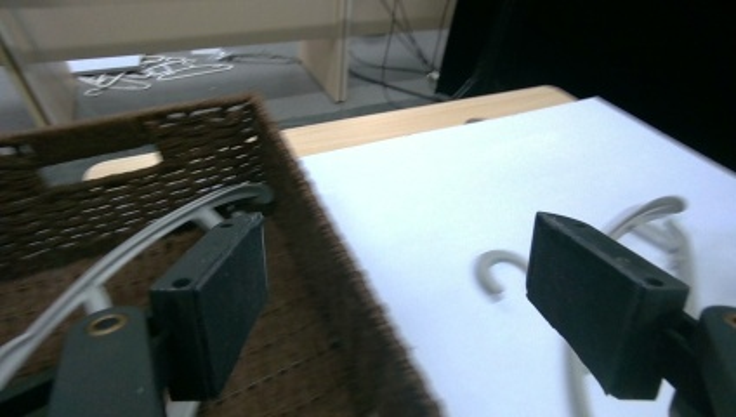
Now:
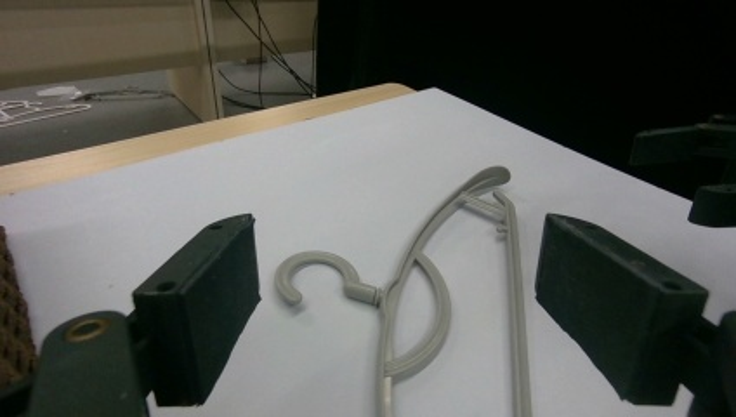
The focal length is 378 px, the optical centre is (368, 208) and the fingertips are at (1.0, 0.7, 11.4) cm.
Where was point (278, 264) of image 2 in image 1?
[474, 258]
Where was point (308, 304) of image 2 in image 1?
[506, 294]
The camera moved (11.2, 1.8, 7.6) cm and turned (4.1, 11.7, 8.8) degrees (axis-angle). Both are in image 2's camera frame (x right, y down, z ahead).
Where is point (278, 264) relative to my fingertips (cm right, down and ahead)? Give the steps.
Same point in image 1: (474, 258)
Lens distortion: small
Corrected for the turn = (474, 258) rotated by (-4.1, -11.7, -8.8) degrees = (403, 273)
Disparity in x = 403 − 278 = 125 px
Pixels from centre = 403 − 368 = 35 px
Depth = (focal length × move right − pixels from centre × move ahead) / disparity = (378 × 11.2 − 35 × 7.6) / 125 = (4233.6 − 266) / 125 = 3967.6 / 125 = 31.7 cm
Right of the camera = (x − centre x) × depth / focal length = (278 − 368) × 31.7 / 378 = -7.5 cm
Down from the camera = (y − centre y) × depth / focal length = (264 − 208) × 31.7 / 378 = 4.7 cm
From the fingertips = (right, down, depth) − fingertips = (-7.5, 4.7, 31.7) − (1.0, 0.7, 11.4) = (-8.5, 4.0, 20.3) cm
If I closed now, would that point be between the fingertips? no
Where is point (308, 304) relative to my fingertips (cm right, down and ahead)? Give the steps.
Same point in image 1: (506, 294)
Lens distortion: small
Corrected for the turn = (506, 294) rotated by (-4.1, -11.7, -8.8) degrees = (438, 302)
Disparity in x = 438 − 308 = 130 px
Pixels from centre = 438 − 368 = 70 px
Depth = (focal length × move right − pixels from centre × move ahead) / disparity = (378 × 11.2 − 70 × 7.6) / 130 = (4233.6 − 532) / 130 = 3701.6 / 130 = 28.5 cm
Right of the camera = (x − centre x) × depth / focal length = (308 − 368) × 28.5 / 378 = -4.5 cm
Down from the camera = (y − centre y) × depth / focal length = (304 − 208) × 28.5 / 378 = 7.2 cm
From the fingertips = (right, down, depth) − fingertips = (-4.5, 7.2, 28.5) − (1.0, 0.7, 11.4) = (-5.5, 6.5, 17.1) cm
If I closed now, would that point be between the fingertips? no
